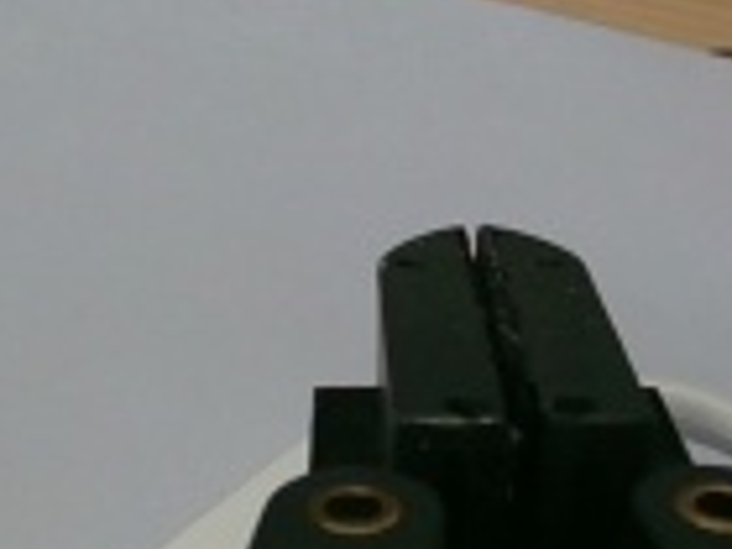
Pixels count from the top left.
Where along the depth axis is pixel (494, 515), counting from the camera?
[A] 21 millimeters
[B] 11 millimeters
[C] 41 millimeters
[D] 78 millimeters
[D] 78 millimeters
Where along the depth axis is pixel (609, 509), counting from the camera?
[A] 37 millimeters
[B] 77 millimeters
[B] 77 millimeters
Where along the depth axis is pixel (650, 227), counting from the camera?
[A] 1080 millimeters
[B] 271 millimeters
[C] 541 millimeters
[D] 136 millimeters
[B] 271 millimeters
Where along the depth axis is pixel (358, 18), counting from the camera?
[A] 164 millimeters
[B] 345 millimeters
[B] 345 millimeters
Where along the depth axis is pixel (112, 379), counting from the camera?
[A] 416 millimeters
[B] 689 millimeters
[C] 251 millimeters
[C] 251 millimeters
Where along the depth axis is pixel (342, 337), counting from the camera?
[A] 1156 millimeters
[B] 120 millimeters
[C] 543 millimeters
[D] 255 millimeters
[D] 255 millimeters
